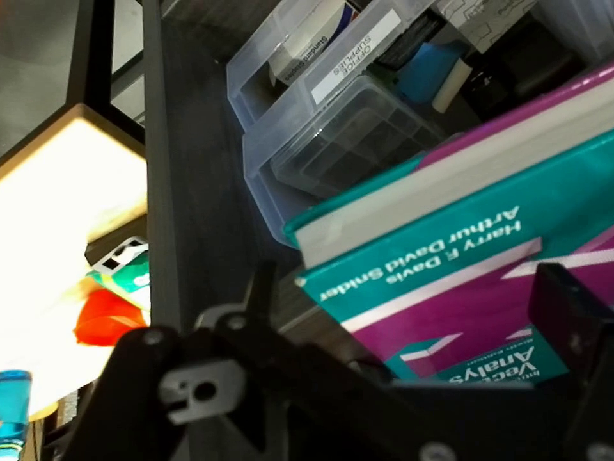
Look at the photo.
> The point at (457, 438) — depth, in centimetres? Format: JSON
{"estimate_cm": 7.3}
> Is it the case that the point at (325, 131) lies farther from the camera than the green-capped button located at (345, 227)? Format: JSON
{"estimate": null}
> At which pixel can you see a teal-and-purple hardcover book, and how far away, in centimetres? Format: JSON
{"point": [488, 289], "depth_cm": 17.9}
